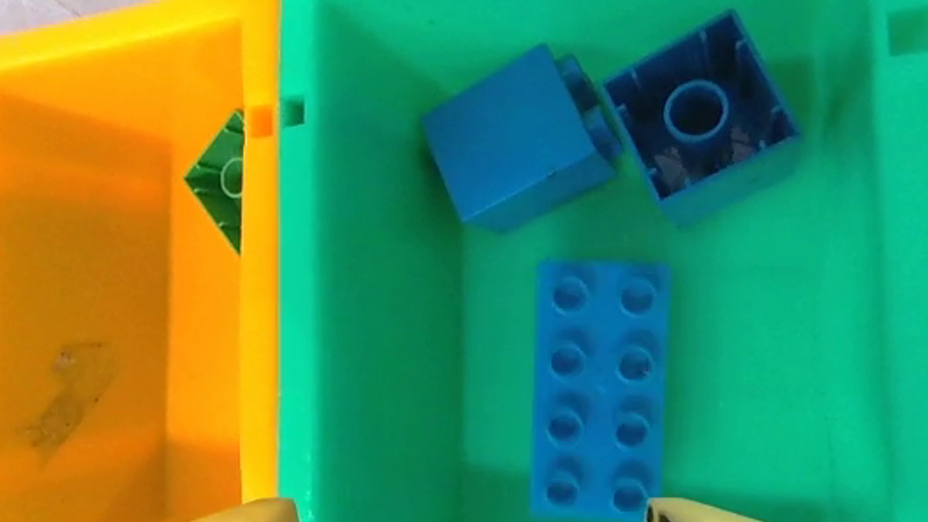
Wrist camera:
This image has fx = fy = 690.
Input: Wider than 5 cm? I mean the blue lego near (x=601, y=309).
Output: no
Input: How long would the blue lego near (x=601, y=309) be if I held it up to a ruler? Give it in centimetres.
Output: 6.4 cm
